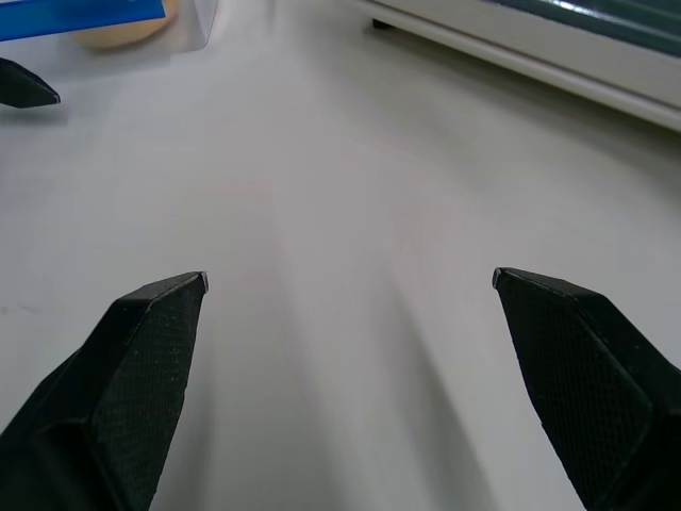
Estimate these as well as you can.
Prompt: camera to the spot at column 436, row 97 distance pls
Response: 0.230 m

Prompt: Give the 3D distance separating the spot at column 125, row 357 and the spot at column 485, row 446.
Response: 0.101 m

Prompt: Find the depth of the spot at column 491, row 48.
Response: 0.207 m

Prompt: Which one's further back, the spot at column 485, row 446 or the spot at column 302, row 272?
Response: the spot at column 302, row 272

Prompt: Determine whether the spot at column 417, row 278 or the spot at column 125, row 357 is closer to the camera.
Response: the spot at column 125, row 357

